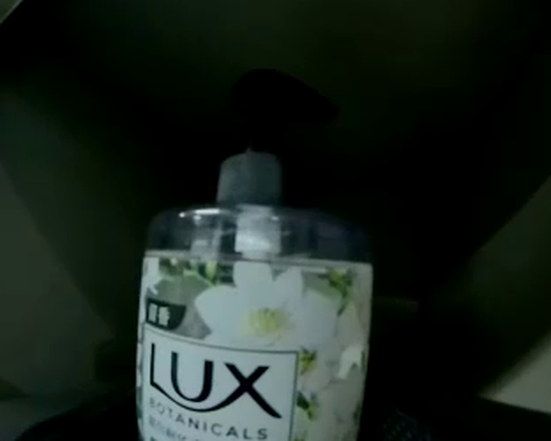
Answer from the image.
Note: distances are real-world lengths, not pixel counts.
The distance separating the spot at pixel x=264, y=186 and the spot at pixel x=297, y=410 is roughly 0.056 meters.
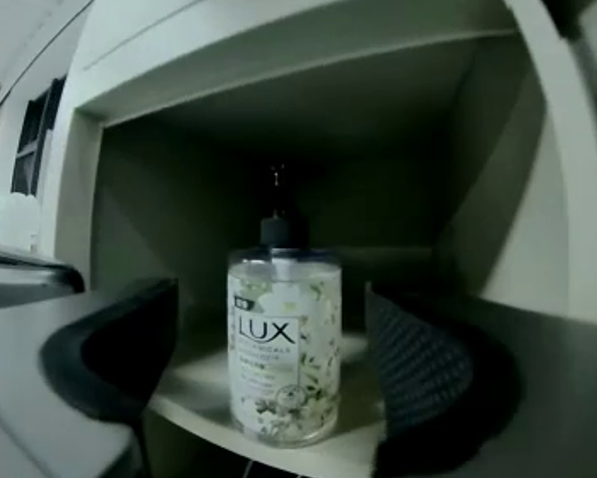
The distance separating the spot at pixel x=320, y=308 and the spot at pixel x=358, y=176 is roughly 0.340 meters.
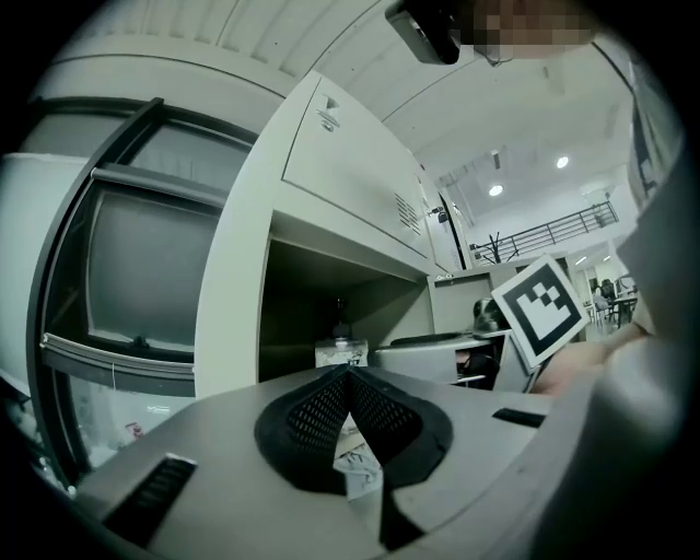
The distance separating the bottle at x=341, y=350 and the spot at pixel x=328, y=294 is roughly 0.300 meters.
